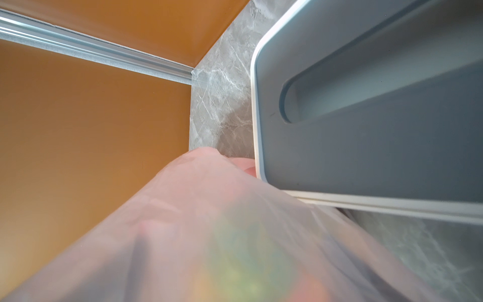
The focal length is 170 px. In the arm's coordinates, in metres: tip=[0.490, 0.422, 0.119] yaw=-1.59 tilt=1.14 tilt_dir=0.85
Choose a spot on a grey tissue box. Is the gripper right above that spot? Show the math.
Grey tissue box: pixel (365, 157)
Going straight down, the gripper lands at: (286, 230)
Error right in the picture: about 0.051 m
Error up in the picture: about 0.042 m
Picture right, in the arm's axes = (cos(yaw), sin(yaw)) = (cos(-1.59), sin(-1.59)) = (-0.019, -1.000)
Picture up, in the arm's axes = (-sin(yaw), cos(yaw)) = (1.000, -0.019)
Move = error right * picture right + error up * picture up = 0.051 * (-0.019, -1.000) + 0.042 * (1.000, -0.019) = (0.041, -0.052) m
New position = tip + move = (0.490, 0.422) + (0.041, -0.052) = (0.531, 0.370) m
Distance to move = sqrt(0.041^2 + (-0.052)^2) = 0.066 m
Lined up (within 0.02 m)? 0.066 >= 0.02, so no
